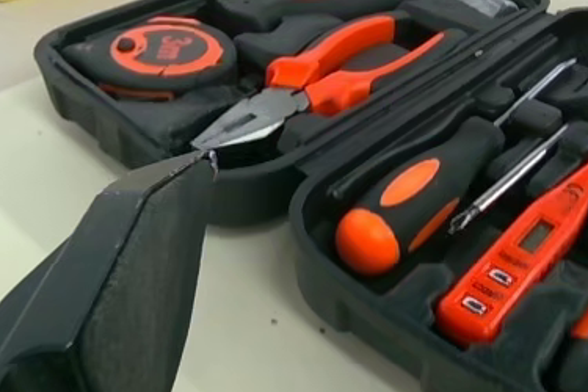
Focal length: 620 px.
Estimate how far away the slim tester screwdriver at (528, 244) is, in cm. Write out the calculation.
Actual span: about 1.8 cm
Edges: (509, 227), (551, 266)
Apparent span = sqrt((551 - 509)^2 + (266 - 227)^2) = 57 px
Distance = focal length * actual span / apparent span = 620 * 1.8 / 57 = 19.6 cm
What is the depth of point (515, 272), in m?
0.180
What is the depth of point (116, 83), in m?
0.240
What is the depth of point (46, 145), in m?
0.249
